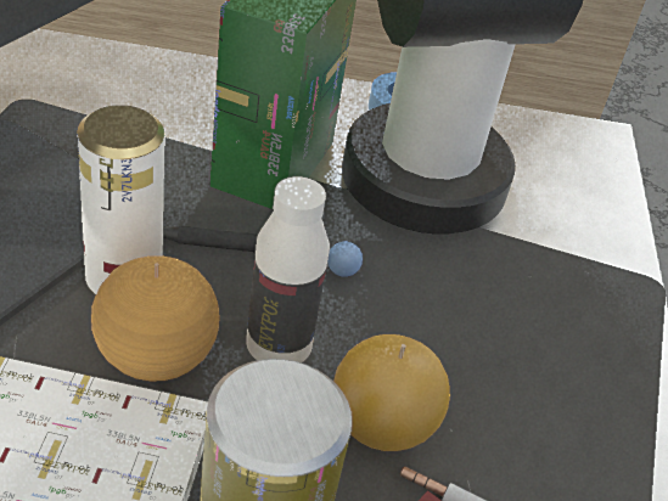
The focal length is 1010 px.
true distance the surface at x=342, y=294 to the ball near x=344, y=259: 2.6 centimetres.
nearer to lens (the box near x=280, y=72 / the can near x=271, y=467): The can.
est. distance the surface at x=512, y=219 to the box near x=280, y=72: 23.6 centimetres.
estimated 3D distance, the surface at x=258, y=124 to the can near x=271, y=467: 32.4 centimetres.
